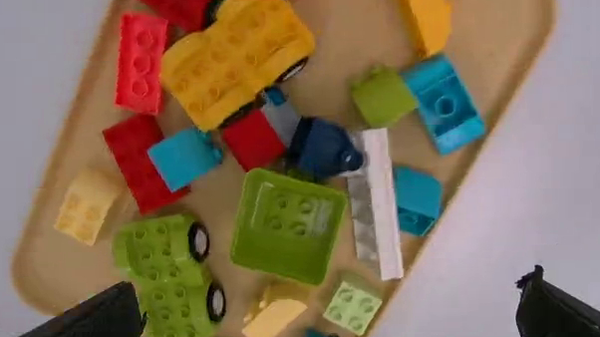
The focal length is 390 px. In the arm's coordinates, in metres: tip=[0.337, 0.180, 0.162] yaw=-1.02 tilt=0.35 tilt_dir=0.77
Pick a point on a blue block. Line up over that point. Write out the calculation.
Blue block: pixel (450, 117)
Spot straight below the gripper: (348, 184)
Offset right in the picture ≈ 0.066 m
Offset up in the picture ≈ 0.044 m
Picture right, in the arm's axes = (cos(yaw), sin(yaw)) = (cos(-1.02), sin(-1.02)) = (0.523, -0.852)
Picture up, in the arm's axes = (-sin(yaw), cos(yaw)) = (0.852, 0.523)
Move = offset right * picture right + offset up * picture up = 0.066 * (0.523, -0.852) + 0.044 * (0.852, 0.523) = (0.072, -0.033) m
Goal = tip + move = (0.337, 0.180) + (0.072, -0.033) = (0.409, 0.147) m
Distance to move = sqrt(0.072^2 + (-0.033)^2) = 0.079 m
Lined up to begin with (within 0.02 m)? 0.079 >= 0.02, so no
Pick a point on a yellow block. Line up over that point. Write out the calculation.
Yellow block: pixel (92, 193)
Spot straight below the gripper: (348, 184)
Offset right in the picture ≈ -0.181 m
Offset up in the picture ≈ -0.008 m
Picture right, in the arm's axes = (cos(yaw), sin(yaw)) = (cos(-1.02), sin(-1.02)) = (0.523, -0.852)
Picture up, in the arm's axes = (-sin(yaw), cos(yaw)) = (0.852, 0.523)
Move = offset right * picture right + offset up * picture up = -0.181 * (0.523, -0.852) + (-0.008) * (0.852, 0.523) = (-0.101, 0.150) m
Goal = tip + move = (0.337, 0.180) + (-0.101, 0.150) = (0.236, 0.330) m
Distance to move = sqrt((-0.101)^2 + 0.150^2) = 0.181 m
Lined up to begin with (within 0.02 m)? 0.181 >= 0.02, so no
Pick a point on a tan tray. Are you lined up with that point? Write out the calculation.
Tan tray: pixel (503, 2)
Spot straight below the gripper: (348, 184)
Offset right in the picture ≈ 0.102 m
Offset up in the picture ≈ 0.118 m
Picture right, in the arm's axes = (cos(yaw), sin(yaw)) = (cos(-1.02), sin(-1.02)) = (0.523, -0.852)
Picture up, in the arm's axes = (-sin(yaw), cos(yaw)) = (0.852, 0.523)
Move = offset right * picture right + offset up * picture up = 0.102 * (0.523, -0.852) + 0.118 * (0.852, 0.523) = (0.154, -0.025) m
Goal = tip + move = (0.337, 0.180) + (0.154, -0.025) = (0.491, 0.155) m
Distance to move = sqrt(0.154^2 + (-0.025)^2) = 0.156 m
Lined up (within 0.02 m)? 0.156 >= 0.02, so no
